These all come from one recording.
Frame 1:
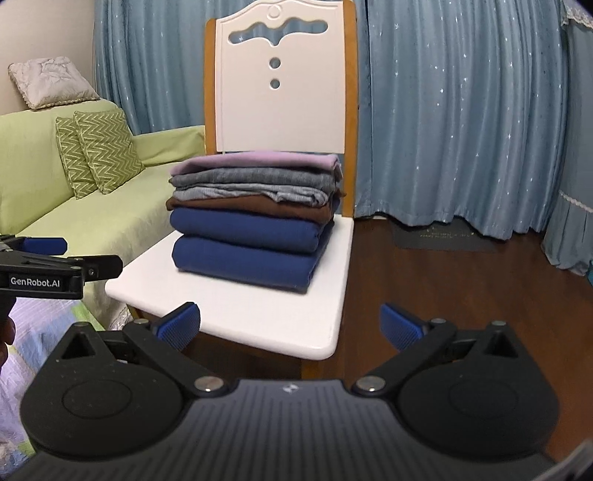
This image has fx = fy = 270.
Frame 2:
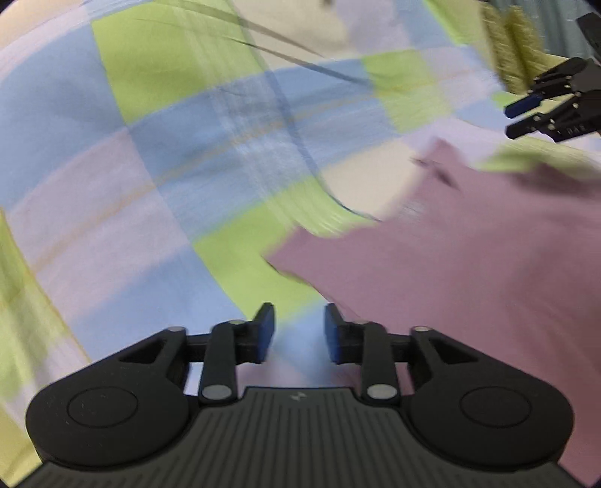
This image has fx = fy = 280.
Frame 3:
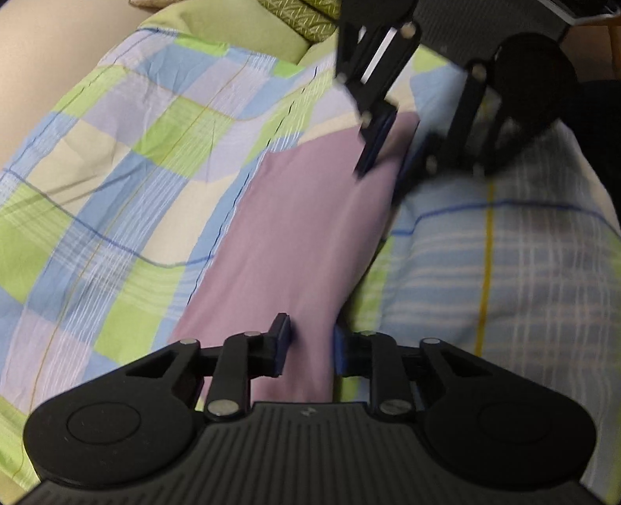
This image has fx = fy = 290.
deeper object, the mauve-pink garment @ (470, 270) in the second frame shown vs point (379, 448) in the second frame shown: mauve-pink garment @ (470, 270) in the second frame shown
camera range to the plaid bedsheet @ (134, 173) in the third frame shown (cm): 46
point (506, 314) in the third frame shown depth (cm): 9
